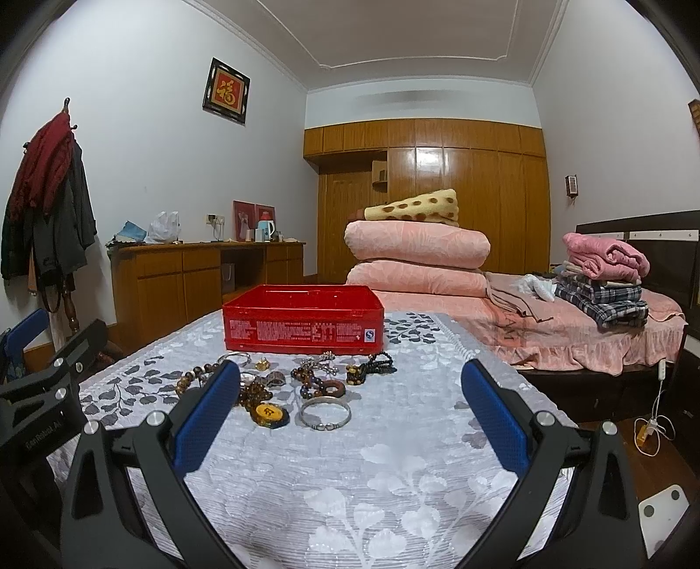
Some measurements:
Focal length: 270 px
Input: i need the depth for the grey leaf-patterned cloth @ (394, 460)
Use meters. Reply in plain English.
Output: The distance between the lens and the grey leaf-patterned cloth @ (394, 460) is 0.17m.
Input: Need depth of the spot @ (268, 414) from the camera. Use meters. Reply in plain English.
Output: The camera is separated from the spot @ (268, 414) by 0.22m.
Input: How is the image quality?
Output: Fairly clear, with wide-angle distortion
Input: Tell me if the spot @ (569, 324) is beyond 0.3m from the camera. Reply YES or NO.
Output: YES
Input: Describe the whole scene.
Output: A gripper with blue pads is over a surface covered with a grey and white leaf-patterned cloth, where beaded bracelets and other jewellery lie in front of a red box. Behind it is a bedroom with rolled pink bedding, folded blankets and clothes, and wooden wardrobes. Along the left wall are a coat rack and a wooden cabinet, with a framed red and gold picture hanging above.
Input: What distance separates the red tin box @ (302, 317) from the camera? Use meters. Reply in plain English.
Output: From where the picture was taken, the red tin box @ (302, 317) is about 0.37m away.
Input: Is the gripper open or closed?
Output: Open
